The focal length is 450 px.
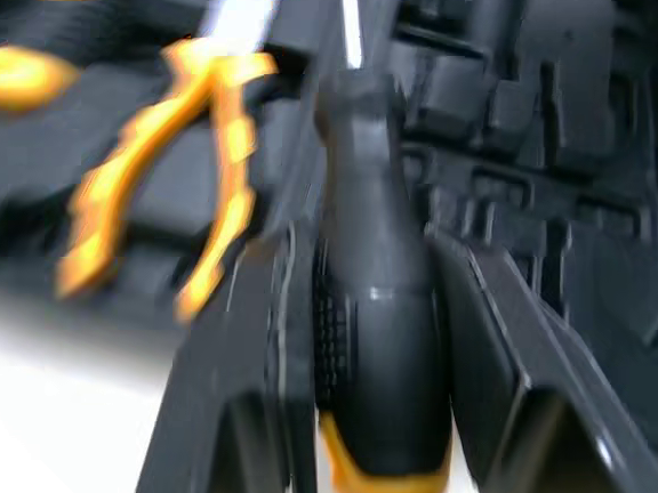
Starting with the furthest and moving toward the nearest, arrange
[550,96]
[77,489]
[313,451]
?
1. [550,96]
2. [77,489]
3. [313,451]

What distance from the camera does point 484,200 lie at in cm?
16.9

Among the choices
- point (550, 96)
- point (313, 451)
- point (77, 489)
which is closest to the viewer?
point (313, 451)

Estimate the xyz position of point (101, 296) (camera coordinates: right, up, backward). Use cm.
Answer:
(-7.5, -1.6, -14.9)

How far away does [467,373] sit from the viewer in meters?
0.065

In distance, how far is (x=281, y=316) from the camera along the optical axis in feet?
0.201

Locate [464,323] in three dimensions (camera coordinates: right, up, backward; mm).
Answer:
(20, -11, -67)

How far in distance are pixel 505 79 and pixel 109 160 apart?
0.532 ft

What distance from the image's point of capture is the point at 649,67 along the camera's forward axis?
0.641 feet

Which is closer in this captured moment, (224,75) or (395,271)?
(395,271)

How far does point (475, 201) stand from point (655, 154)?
0.272 ft

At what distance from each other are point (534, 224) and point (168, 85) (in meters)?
0.147

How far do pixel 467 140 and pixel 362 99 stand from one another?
0.093 m

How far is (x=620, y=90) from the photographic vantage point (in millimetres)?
192

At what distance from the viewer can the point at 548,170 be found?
17.9 centimetres

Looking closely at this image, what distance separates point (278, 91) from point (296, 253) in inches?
4.53

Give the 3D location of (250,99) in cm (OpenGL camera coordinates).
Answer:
(-2.9, 5.4, -16.5)

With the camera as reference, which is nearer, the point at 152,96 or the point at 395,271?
the point at 395,271

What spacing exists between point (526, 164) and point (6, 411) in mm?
205

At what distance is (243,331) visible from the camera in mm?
60

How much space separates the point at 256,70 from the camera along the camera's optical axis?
0.556 ft

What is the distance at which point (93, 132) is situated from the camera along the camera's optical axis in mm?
158
